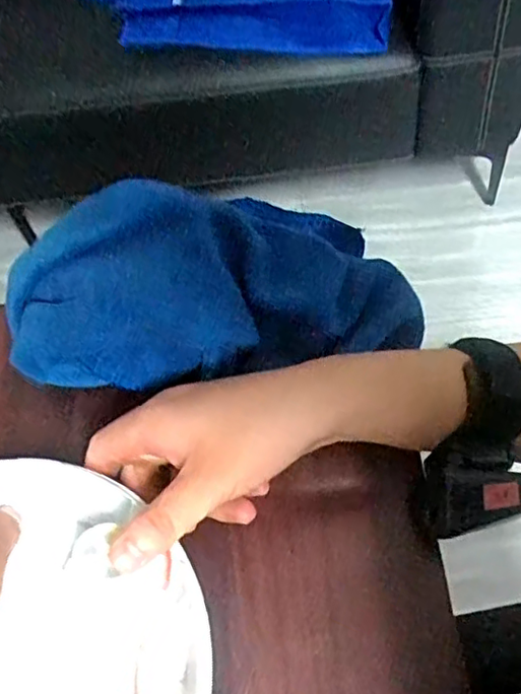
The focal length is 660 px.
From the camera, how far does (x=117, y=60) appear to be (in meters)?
1.348

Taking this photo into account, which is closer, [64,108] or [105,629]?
[105,629]

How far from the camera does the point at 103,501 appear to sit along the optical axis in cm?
33.7

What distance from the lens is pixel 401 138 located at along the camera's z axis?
1458 millimetres

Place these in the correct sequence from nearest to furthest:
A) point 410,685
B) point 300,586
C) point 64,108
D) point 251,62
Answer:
point 410,685, point 300,586, point 251,62, point 64,108

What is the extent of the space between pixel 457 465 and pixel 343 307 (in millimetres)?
105

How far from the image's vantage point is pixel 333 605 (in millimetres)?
315

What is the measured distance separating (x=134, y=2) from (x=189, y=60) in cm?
15.0

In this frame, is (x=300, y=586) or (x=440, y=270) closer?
(x=300, y=586)

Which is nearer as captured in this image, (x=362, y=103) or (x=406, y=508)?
(x=406, y=508)

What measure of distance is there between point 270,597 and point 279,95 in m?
1.209

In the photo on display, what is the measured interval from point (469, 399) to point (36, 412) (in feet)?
0.819

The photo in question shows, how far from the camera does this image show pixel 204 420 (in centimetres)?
30.3

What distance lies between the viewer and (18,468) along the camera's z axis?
0.337m

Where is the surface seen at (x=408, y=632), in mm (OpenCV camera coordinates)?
(71, 137, 303)

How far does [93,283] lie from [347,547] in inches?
7.61

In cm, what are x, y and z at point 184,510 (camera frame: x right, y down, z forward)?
(-3.3, 7.3, 29.1)

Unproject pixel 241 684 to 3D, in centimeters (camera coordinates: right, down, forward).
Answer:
(-0.9, 15.7, 30.1)

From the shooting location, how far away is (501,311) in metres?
1.305

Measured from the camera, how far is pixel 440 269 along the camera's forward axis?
56.64 inches

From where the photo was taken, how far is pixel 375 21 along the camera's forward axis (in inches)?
49.68

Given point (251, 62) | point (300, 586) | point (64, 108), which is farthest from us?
point (64, 108)

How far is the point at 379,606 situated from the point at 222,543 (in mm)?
86
